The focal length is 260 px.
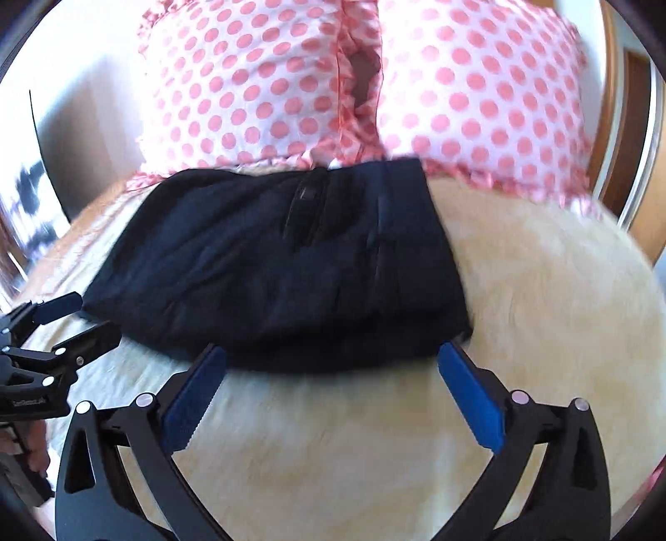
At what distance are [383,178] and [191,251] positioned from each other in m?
0.18

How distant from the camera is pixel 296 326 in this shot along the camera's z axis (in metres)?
0.12

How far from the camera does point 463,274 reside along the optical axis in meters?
0.19

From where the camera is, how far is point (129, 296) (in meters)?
0.16

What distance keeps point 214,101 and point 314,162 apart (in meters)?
0.20

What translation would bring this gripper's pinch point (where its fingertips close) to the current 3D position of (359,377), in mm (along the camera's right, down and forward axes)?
(15, 25, 10)

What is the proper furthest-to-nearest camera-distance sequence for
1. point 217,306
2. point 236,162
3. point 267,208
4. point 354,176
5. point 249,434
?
1. point 236,162
2. point 354,176
3. point 267,208
4. point 217,306
5. point 249,434

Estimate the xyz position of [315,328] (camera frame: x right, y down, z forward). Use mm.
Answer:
(-8, 28, 123)

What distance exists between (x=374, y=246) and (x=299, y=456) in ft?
0.44

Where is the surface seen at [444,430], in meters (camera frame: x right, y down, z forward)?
(0.061, 0.087, 0.110)

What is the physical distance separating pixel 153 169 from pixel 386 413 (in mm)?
564

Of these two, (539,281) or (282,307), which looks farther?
(539,281)

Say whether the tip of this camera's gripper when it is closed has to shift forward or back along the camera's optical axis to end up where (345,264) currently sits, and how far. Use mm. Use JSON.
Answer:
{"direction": "forward", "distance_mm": 29}

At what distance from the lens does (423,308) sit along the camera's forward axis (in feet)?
0.41

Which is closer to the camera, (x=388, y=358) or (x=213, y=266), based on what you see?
(x=388, y=358)

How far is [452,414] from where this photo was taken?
0.12 metres

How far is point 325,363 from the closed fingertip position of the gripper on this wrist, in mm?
12

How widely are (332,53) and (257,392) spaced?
0.43m

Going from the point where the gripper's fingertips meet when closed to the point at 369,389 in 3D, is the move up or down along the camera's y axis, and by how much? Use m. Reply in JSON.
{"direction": "down", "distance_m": 0.031}

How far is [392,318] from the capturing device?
0.12 m

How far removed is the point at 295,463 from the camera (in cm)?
10.5

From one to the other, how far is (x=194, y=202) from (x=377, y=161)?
19.8 cm

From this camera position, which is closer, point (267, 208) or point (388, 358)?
point (388, 358)

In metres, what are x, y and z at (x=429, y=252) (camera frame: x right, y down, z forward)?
(0.060, -0.011, 0.150)

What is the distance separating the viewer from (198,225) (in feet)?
0.71

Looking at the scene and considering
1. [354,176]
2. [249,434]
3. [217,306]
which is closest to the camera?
[249,434]

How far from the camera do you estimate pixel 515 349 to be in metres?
0.14
